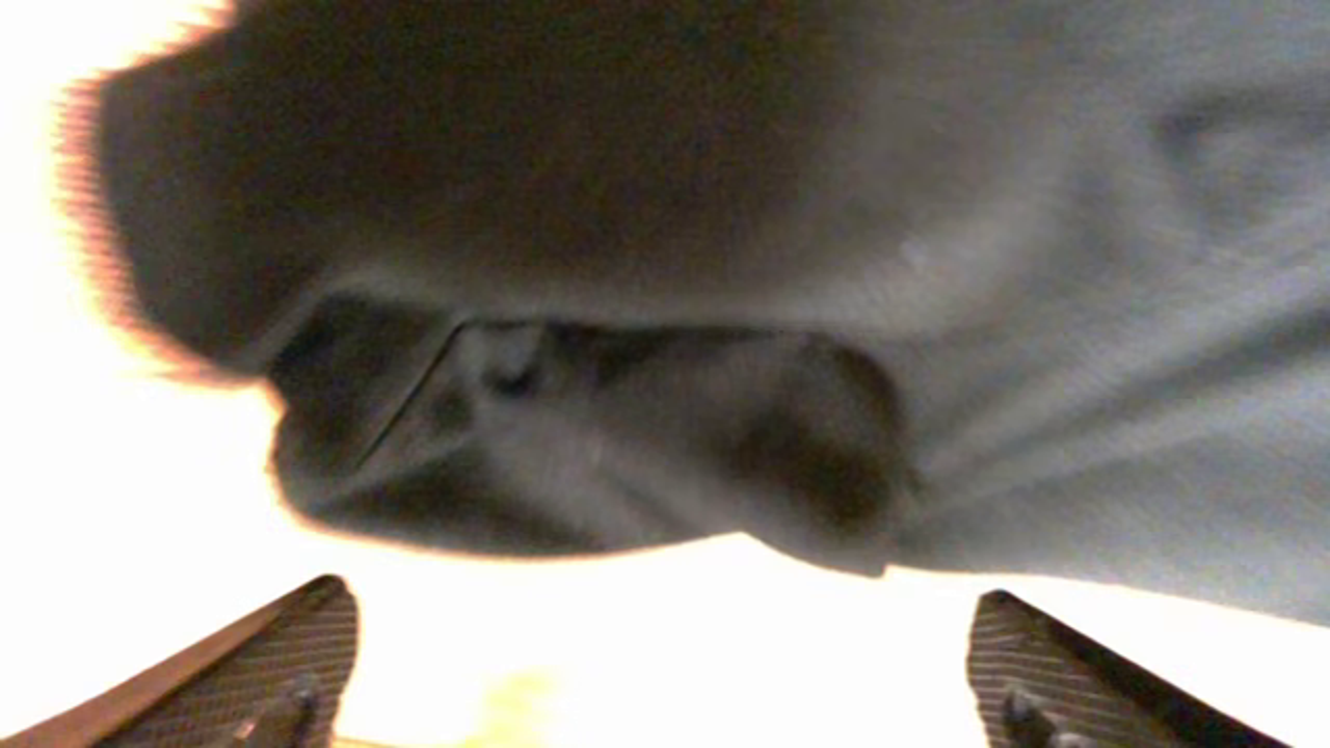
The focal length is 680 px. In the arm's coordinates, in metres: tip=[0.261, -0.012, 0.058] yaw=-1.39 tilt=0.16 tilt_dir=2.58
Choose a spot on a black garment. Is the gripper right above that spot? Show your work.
Black garment: pixel (589, 242)
Where the gripper would land: (698, 358)
Error right in the picture: about -0.022 m
Error up in the picture: about 0.028 m
Picture right, in the arm's axes = (cos(yaw), sin(yaw)) = (cos(-1.39), sin(-1.39)) = (0.180, -0.984)
Picture up, in the arm's axes = (-sin(yaw), cos(yaw)) = (0.984, 0.180)
Move = error right * picture right + error up * picture up = -0.022 * (0.180, -0.984) + 0.028 * (0.984, 0.180) = (0.024, 0.027) m
Goal = tip + move = (0.261, -0.012) + (0.024, 0.027) = (0.285, 0.015) m
Distance to move = sqrt(0.024^2 + 0.027^2) = 0.036 m
Lined up (within 0.02 m)? 0.036 >= 0.02, so no
